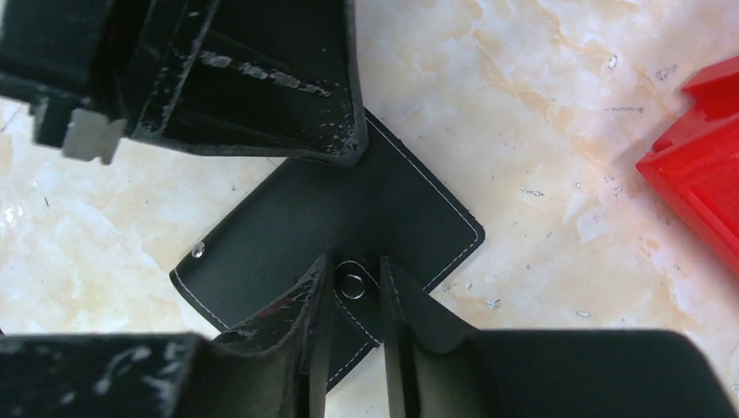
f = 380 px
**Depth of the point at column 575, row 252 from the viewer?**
About 17.2 centimeters.

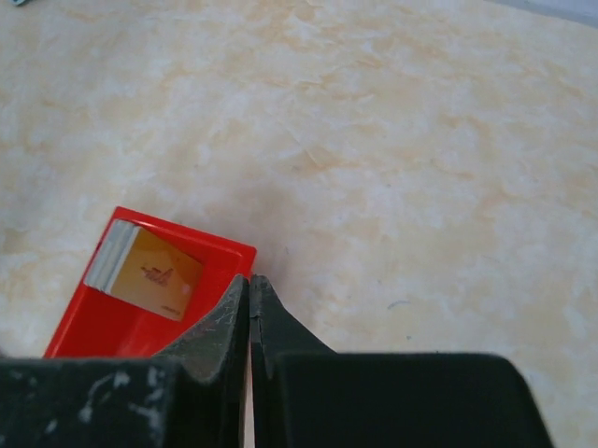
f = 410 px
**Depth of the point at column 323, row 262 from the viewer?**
About 35.7 centimeters.

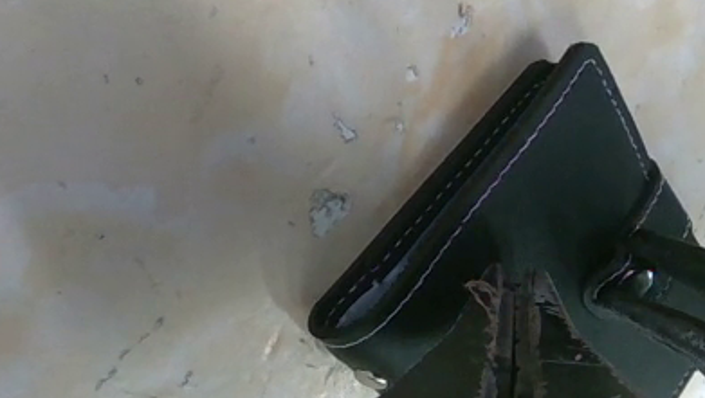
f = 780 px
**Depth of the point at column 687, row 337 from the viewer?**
About 14.8 centimeters.

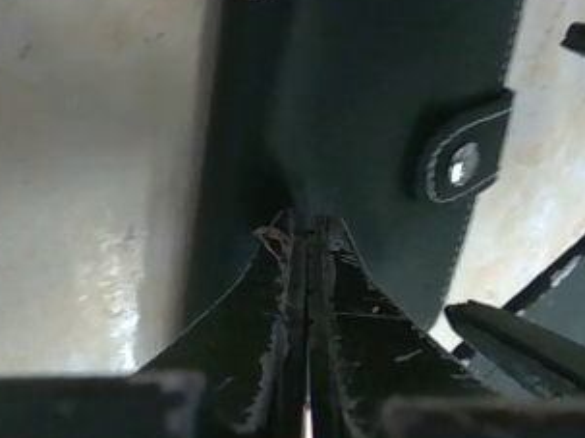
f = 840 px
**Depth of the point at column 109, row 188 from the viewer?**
About 14.4 centimeters.

